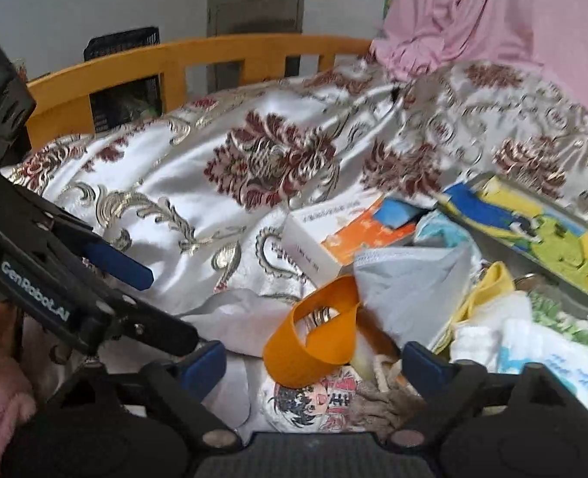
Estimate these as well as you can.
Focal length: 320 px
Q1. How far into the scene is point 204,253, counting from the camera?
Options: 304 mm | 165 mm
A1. 304 mm

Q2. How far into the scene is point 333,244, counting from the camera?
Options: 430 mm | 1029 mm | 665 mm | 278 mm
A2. 278 mm

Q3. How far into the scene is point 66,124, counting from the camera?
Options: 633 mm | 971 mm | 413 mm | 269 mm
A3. 413 mm

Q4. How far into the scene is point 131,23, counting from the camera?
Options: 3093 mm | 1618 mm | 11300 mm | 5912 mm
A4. 1618 mm

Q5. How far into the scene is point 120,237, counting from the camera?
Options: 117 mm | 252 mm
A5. 252 mm

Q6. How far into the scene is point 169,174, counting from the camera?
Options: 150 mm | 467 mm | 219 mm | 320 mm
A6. 320 mm

